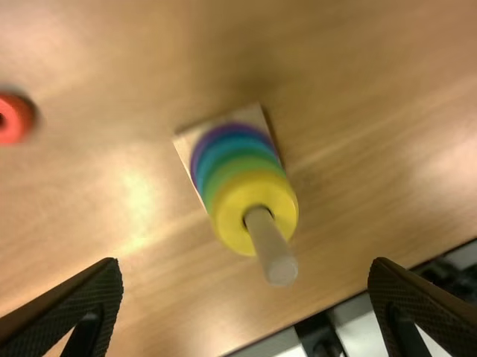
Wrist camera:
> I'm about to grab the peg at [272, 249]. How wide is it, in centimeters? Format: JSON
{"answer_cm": 1.3}
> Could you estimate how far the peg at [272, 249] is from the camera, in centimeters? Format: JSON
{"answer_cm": 11.7}
